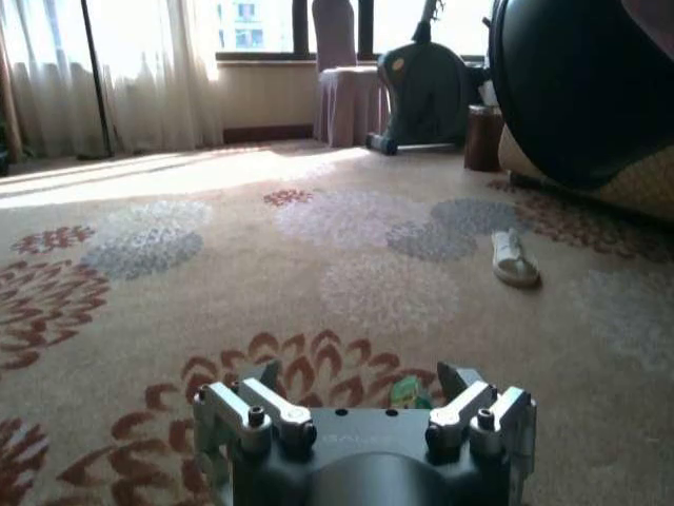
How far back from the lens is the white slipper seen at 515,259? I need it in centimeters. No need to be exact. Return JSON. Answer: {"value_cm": 85}
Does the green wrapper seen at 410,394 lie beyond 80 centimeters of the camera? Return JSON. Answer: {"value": false}
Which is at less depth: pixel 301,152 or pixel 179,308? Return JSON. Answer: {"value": "pixel 179,308"}
